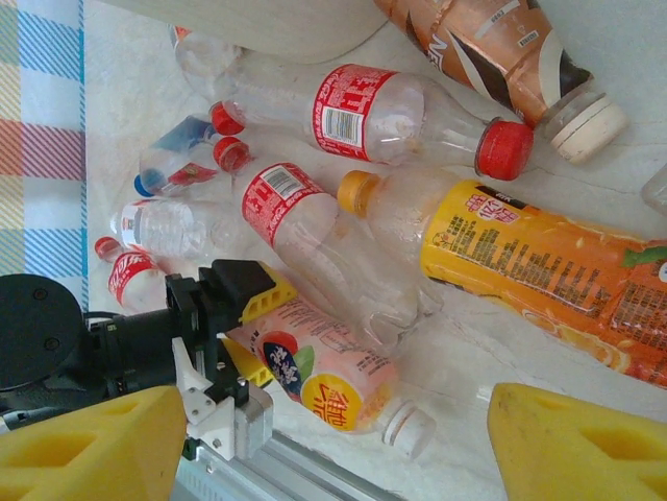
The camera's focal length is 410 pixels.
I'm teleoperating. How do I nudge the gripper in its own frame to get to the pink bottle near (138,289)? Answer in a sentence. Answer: Shift 8.8 inches to the left, 6.9 inches down and 13.2 inches forward.
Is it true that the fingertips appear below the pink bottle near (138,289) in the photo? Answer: Yes.
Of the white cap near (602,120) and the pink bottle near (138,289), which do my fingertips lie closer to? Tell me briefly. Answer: The closer one is the white cap.
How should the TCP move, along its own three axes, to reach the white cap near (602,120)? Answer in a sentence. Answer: Move the gripper 5.2 inches to the right, 1.7 inches up and 5.4 inches forward.
